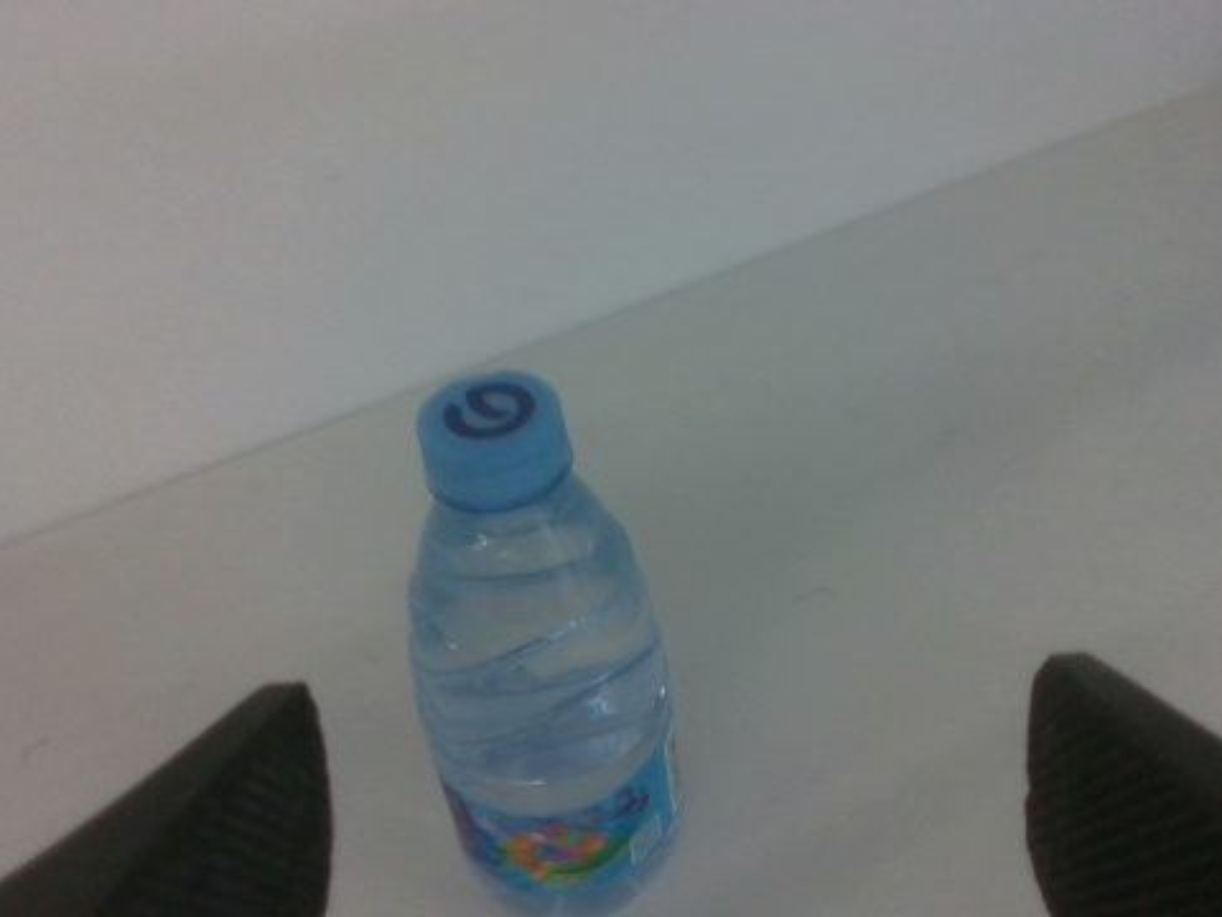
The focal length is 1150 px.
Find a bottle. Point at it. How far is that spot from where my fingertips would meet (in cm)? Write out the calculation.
Where the fingertips would meet: at (686, 757), depth ≈ 11.9 cm
Bottle: at (540, 666), depth ≈ 26.1 cm
Ahead = object depth − fingertip depth = 26.1 − 11.9 = 14.2 cm
Right of the fingertips ≈ -2.8 cm
Down from the fingertips ≈ 1.6 cm
Distance = √(ahead² + right² + down²) = √(14.2² + (-2.8)² + 1.6²) = 14.6 cm
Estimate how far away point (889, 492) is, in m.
0.464
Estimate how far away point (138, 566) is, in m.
0.473
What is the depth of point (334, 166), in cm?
46.8
